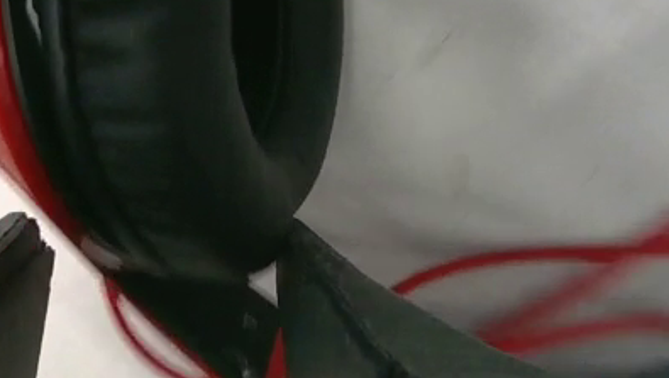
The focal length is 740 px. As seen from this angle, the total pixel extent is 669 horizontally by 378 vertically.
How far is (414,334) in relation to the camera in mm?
91

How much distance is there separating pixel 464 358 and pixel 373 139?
0.09 meters

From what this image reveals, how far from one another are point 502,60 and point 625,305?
5.9 cm

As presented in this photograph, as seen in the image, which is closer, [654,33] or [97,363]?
[654,33]

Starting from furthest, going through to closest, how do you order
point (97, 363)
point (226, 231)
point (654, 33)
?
point (97, 363)
point (654, 33)
point (226, 231)

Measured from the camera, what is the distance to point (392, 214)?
174 millimetres

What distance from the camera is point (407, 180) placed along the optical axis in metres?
0.17

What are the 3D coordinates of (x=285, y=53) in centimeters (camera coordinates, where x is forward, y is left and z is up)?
(13.7, 1.0, 2.5)

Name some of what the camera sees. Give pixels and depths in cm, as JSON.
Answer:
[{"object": "black ear cushion", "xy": [178, 19], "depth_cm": 9.2}]

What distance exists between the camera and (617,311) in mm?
173

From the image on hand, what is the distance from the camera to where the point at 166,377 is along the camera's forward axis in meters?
0.20

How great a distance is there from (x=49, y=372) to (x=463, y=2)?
0.15m

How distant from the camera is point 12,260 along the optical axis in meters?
0.11

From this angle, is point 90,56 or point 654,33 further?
point 654,33

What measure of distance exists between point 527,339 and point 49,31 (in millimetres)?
130

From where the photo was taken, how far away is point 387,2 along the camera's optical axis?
16.0 cm

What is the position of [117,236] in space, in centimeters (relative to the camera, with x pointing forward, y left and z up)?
(10.5, 3.2, -0.7)

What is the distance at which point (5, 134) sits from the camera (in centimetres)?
9.4
